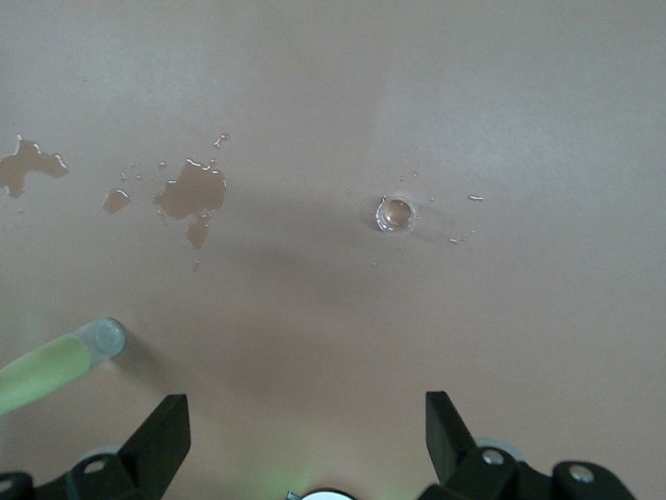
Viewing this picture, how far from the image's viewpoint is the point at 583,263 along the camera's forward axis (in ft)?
1.792

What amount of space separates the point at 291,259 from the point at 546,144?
39.3 cm

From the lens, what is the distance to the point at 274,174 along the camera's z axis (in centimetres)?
60.9

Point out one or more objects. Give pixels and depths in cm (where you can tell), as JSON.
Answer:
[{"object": "bottle", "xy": [52, 370], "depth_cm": 57.6}, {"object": "small clear glass", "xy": [395, 216]}]

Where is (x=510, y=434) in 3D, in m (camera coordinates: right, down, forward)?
(0.268, 0.280, 0.611)

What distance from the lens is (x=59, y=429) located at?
79.3cm

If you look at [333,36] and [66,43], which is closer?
[333,36]

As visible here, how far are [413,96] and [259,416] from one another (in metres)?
0.569

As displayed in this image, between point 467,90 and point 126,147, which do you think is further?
point 126,147

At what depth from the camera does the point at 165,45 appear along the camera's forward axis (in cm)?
60.4

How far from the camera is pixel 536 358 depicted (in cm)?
58.3

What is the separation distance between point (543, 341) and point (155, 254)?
62.3 cm

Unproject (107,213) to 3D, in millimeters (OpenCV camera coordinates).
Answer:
(-386, -66, 679)

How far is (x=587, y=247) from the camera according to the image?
0.541 metres

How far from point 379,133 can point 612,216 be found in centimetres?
33.0

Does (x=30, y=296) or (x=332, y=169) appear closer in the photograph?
(x=332, y=169)

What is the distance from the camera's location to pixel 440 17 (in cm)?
52.3

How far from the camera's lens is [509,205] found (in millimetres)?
551
